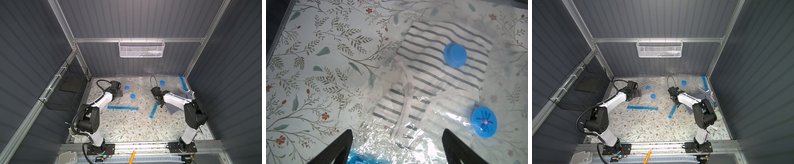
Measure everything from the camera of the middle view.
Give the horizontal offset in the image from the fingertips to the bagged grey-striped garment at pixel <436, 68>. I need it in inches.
Right: 3.5 in.
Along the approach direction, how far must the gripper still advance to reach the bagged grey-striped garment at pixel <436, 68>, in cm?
13.5 cm.
